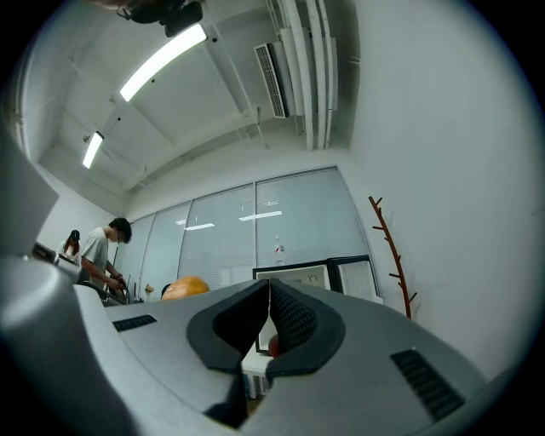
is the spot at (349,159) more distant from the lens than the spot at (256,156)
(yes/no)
No.
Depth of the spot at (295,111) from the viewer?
1.30 m.
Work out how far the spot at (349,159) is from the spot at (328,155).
0.29 m.
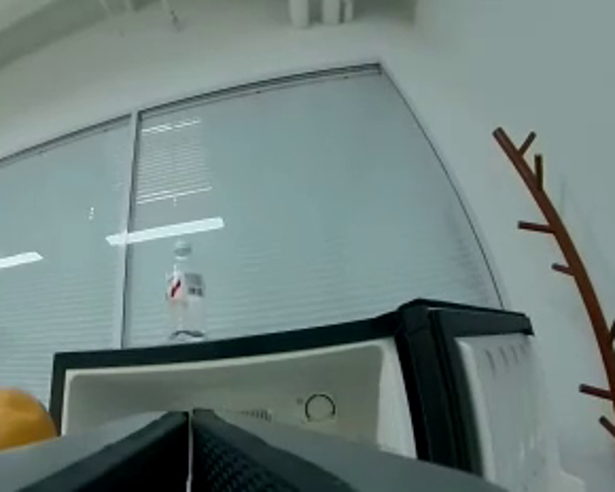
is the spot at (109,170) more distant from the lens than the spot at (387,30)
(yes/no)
No.
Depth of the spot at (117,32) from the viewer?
1.51 m.
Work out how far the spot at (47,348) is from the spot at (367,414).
0.91 m.
